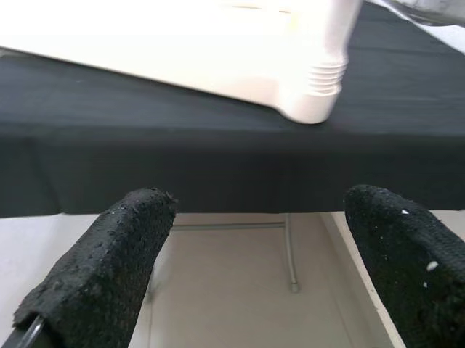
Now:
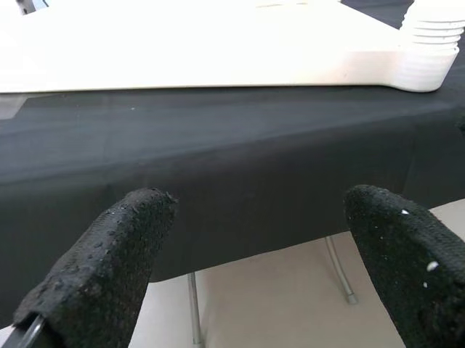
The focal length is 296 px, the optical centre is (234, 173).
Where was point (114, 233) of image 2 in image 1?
on the gripper
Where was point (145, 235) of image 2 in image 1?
on the gripper
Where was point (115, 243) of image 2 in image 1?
on the gripper
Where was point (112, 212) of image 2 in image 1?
on the gripper
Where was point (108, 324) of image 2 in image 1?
on the gripper
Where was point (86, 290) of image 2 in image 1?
on the gripper
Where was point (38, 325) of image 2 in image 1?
on the gripper
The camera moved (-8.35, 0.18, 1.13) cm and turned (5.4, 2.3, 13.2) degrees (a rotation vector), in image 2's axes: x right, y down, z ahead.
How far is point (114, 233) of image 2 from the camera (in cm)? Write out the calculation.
Same point in image 1: it moves with the camera, so can't triangulate
Depth ≈ 6.7 cm
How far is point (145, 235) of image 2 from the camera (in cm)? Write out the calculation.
Same point in image 1: it moves with the camera, so can't triangulate
Depth ≈ 7.9 cm
